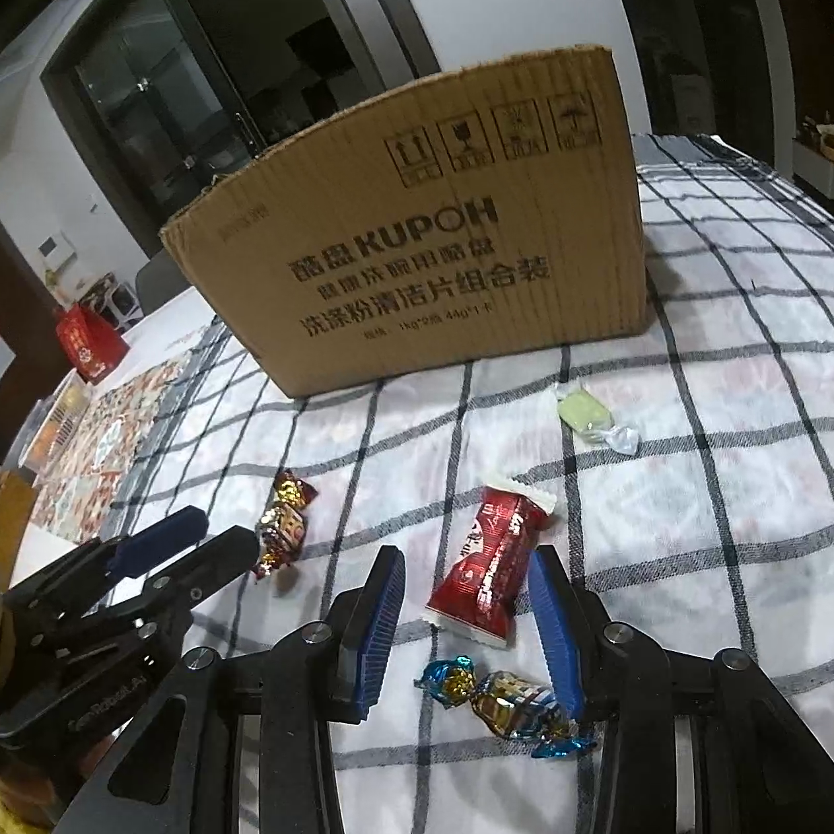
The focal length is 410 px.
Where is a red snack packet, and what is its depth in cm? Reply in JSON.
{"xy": [473, 601], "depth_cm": 13.8}
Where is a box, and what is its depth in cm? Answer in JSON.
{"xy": [461, 216], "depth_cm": 15.2}
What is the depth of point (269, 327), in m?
0.21
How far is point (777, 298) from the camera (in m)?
0.19
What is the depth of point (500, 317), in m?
0.20
